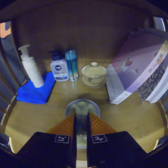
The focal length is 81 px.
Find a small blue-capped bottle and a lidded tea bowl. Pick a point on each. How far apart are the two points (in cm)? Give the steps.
Small blue-capped bottle: at (59, 68), depth ≈ 25.7 cm
Lidded tea bowl: at (93, 74), depth ≈ 23.5 cm
Offset across the image ≈ 11.3 cm
Depth offset = 25.7 - 23.5 = 2.2 cm
Straight-line distance = √(offset across the image² + depth offset²) = √(11.3² + 2.2²) = 11.5 cm
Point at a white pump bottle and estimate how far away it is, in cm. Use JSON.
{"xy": [31, 68], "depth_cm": 22.4}
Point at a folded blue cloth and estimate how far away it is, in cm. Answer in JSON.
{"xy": [36, 91], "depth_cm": 23.9}
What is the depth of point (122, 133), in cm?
6.0
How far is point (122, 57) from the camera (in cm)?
21.6
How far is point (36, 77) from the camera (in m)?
0.25
